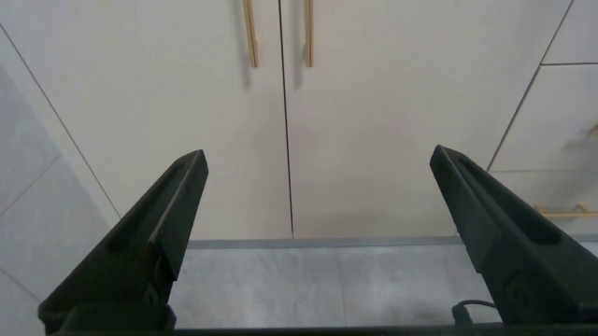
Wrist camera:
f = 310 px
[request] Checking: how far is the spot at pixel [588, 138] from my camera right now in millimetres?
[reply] 534 millimeters.
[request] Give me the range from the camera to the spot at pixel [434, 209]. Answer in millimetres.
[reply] 651 millimeters.
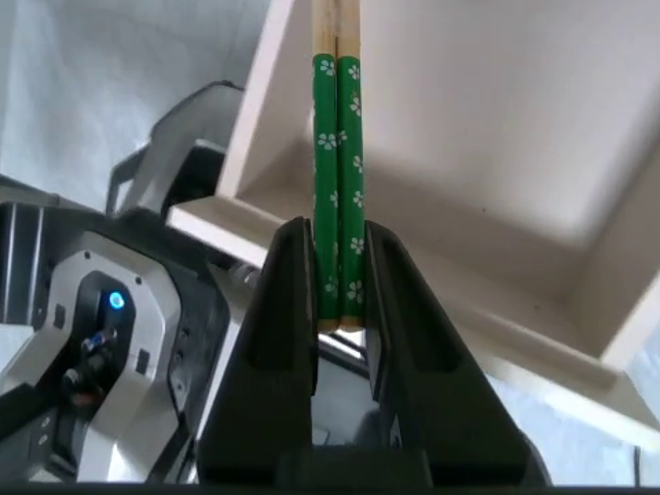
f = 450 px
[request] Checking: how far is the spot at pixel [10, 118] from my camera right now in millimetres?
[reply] 1083 millimeters.
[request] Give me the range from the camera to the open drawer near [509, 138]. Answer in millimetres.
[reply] 450 millimeters.
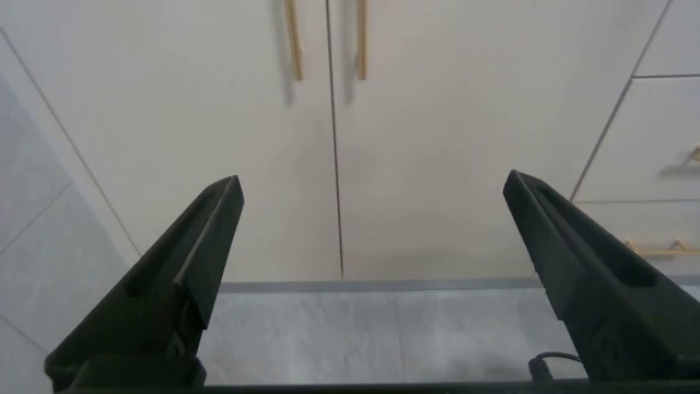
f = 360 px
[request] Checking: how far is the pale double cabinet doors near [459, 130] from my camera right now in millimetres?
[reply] 493 millimeters.
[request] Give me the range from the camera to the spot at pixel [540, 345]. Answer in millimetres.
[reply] 713 millimeters.
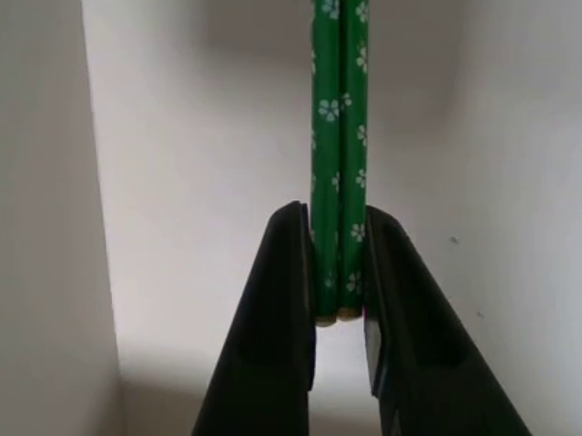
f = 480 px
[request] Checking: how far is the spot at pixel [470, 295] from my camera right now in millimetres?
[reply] 190 millimeters.
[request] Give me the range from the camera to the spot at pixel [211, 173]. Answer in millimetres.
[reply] 190 millimeters.
